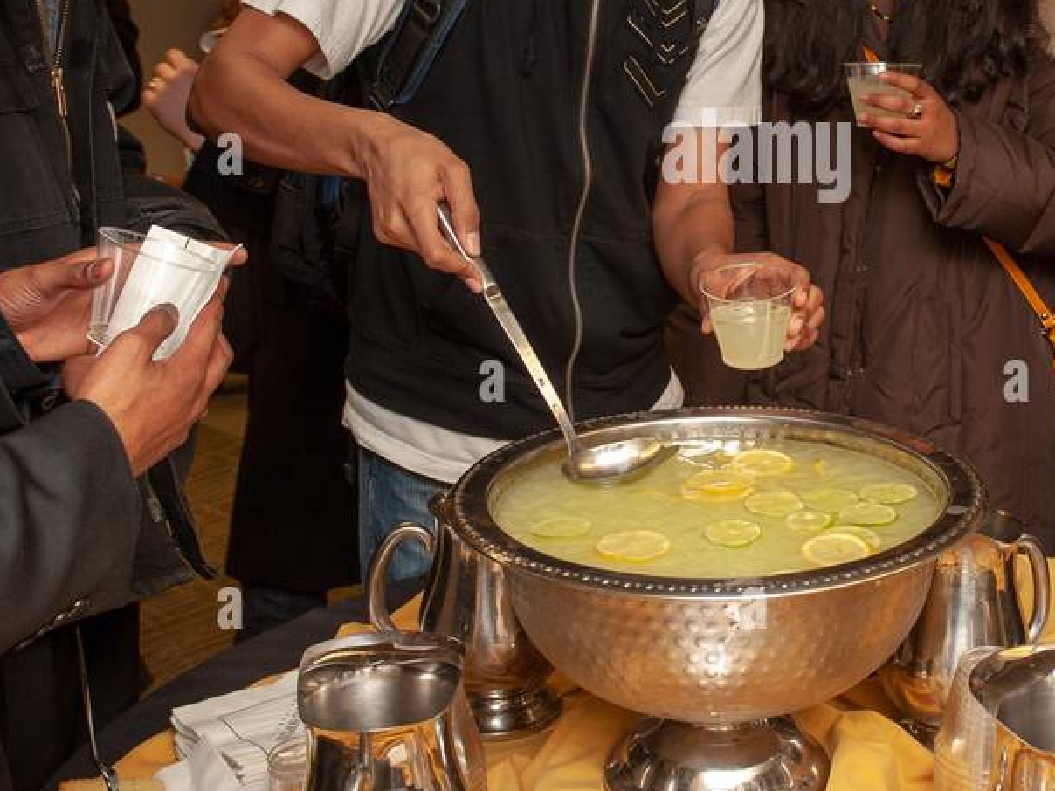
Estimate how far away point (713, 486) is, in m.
1.705
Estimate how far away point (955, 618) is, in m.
1.634
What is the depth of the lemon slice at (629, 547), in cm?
152.1
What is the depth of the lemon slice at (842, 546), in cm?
150.6
